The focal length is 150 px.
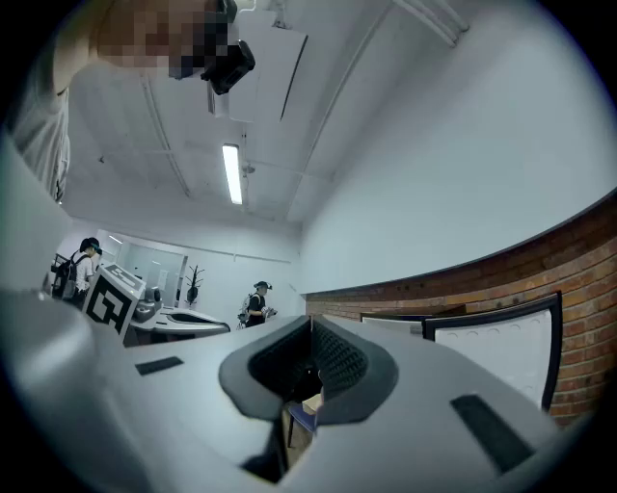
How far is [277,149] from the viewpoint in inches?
73.50

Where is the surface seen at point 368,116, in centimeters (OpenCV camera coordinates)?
(61.3, -143.0, 123.5)

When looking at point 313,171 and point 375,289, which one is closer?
point 375,289

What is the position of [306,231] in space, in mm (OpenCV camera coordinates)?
(-146, -305, 3103)

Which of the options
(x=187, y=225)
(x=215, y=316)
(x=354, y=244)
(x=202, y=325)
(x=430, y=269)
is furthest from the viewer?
(x=187, y=225)

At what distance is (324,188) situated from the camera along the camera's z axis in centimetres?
233.9

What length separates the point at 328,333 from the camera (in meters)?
0.076

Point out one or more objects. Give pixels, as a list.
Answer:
- door (496, 348)

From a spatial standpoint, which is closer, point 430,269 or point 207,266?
point 430,269

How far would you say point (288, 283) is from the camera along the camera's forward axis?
10.142 ft

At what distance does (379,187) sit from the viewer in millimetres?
1093

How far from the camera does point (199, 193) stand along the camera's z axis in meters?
2.861

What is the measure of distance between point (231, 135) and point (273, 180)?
0.998 meters

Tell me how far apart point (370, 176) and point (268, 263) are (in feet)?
8.545

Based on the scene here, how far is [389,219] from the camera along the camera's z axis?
95.8 centimetres

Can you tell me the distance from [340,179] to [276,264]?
2.187 meters

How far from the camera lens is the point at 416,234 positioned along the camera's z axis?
737mm

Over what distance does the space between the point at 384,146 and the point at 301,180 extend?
1423 mm
